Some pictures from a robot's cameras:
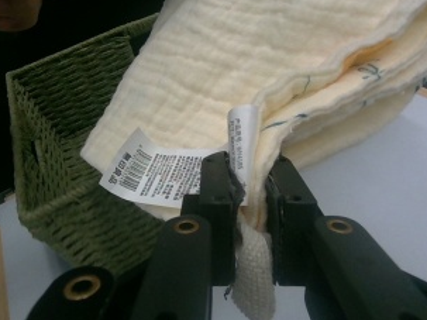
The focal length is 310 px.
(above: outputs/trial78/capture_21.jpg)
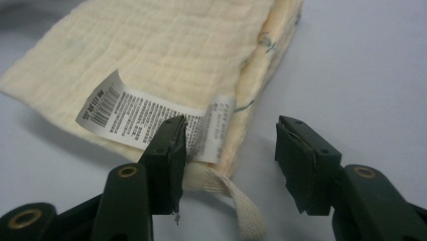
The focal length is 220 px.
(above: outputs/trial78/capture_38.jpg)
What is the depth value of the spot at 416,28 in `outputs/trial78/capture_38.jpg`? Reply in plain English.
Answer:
The depth at the spot at 416,28 in `outputs/trial78/capture_38.jpg` is 14.0 cm.
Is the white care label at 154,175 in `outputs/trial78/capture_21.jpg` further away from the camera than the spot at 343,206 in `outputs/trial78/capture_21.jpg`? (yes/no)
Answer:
no
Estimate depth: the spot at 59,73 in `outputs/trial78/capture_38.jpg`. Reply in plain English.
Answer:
The camera sees the spot at 59,73 in `outputs/trial78/capture_38.jpg` at a depth of 16.3 cm.
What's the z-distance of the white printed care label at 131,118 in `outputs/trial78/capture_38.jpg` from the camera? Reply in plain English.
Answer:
The z-distance from the camera to the white printed care label at 131,118 in `outputs/trial78/capture_38.jpg` is 12.7 cm.
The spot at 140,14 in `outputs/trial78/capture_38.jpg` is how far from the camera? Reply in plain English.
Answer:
The spot at 140,14 in `outputs/trial78/capture_38.jpg` has a depth from the camera of 18.2 cm.
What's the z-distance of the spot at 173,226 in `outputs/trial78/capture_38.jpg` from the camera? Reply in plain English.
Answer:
Measured from the camera, the spot at 173,226 in `outputs/trial78/capture_38.jpg` is 11.2 cm away.
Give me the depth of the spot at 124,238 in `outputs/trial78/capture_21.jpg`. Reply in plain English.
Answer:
The spot at 124,238 in `outputs/trial78/capture_21.jpg` lies at roughly 23.7 cm from the camera.
